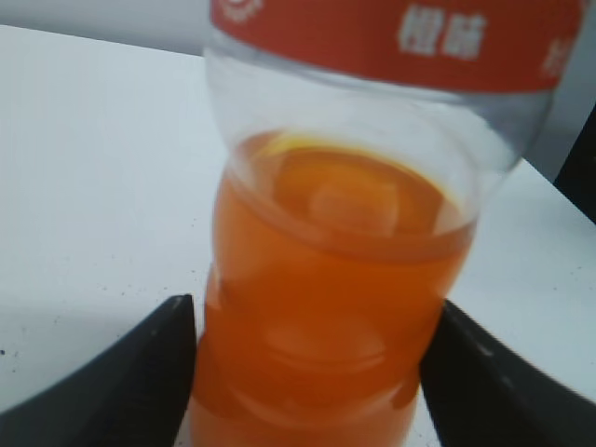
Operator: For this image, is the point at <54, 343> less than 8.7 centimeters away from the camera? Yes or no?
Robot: no
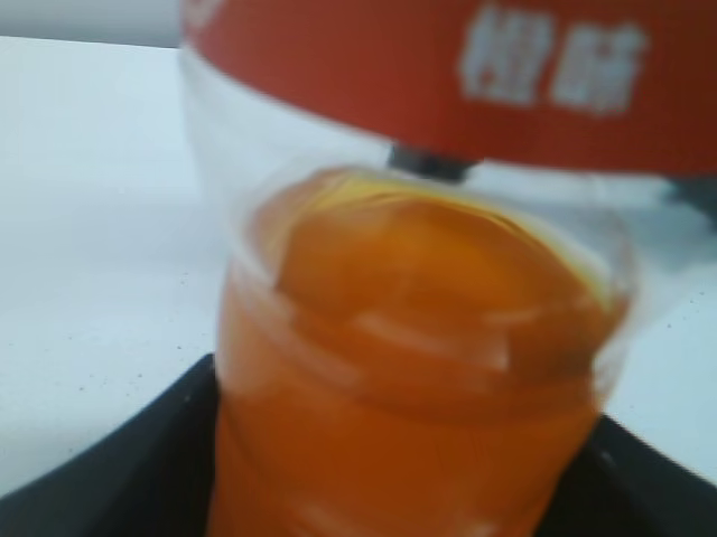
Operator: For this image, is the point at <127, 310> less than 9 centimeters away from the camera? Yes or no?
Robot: no
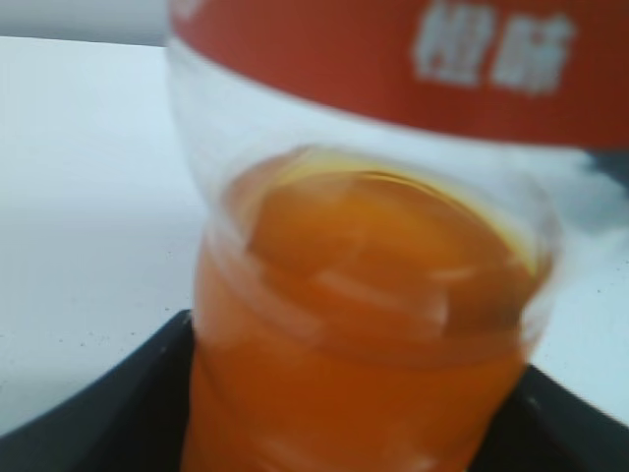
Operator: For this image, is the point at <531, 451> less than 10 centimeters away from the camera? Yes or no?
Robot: yes
